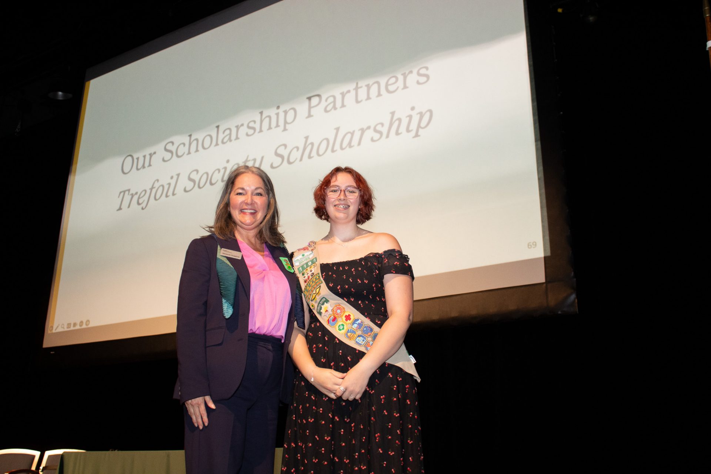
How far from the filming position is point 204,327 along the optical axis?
73.0 inches

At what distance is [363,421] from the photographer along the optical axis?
5.92ft

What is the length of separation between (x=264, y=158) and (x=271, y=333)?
4.85 feet

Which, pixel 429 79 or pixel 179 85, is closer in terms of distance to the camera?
pixel 429 79

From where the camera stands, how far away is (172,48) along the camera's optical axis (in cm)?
385

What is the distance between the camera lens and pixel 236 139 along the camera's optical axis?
3.36 meters

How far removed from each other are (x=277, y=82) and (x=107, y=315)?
1637 mm

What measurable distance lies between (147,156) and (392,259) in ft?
7.57

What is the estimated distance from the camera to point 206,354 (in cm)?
184

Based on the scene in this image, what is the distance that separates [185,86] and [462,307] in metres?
2.22

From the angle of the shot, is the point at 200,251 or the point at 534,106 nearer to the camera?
the point at 200,251

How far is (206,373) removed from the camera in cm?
180

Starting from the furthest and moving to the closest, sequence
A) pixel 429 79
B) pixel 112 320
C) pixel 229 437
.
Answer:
pixel 112 320, pixel 429 79, pixel 229 437

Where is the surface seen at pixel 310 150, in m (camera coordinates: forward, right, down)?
(3.08, -0.23, -0.44)

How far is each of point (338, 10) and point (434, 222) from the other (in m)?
1.35

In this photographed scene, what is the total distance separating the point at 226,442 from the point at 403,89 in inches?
71.3

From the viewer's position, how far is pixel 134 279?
3.42 meters

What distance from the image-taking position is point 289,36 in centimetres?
337

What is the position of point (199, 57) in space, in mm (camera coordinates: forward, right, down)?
(3686, -951, -1092)

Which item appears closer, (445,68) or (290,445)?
(290,445)

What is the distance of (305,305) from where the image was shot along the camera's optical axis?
2.05 m

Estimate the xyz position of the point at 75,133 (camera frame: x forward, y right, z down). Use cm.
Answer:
(409, -189, -70)

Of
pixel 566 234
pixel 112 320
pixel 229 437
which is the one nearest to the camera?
pixel 229 437
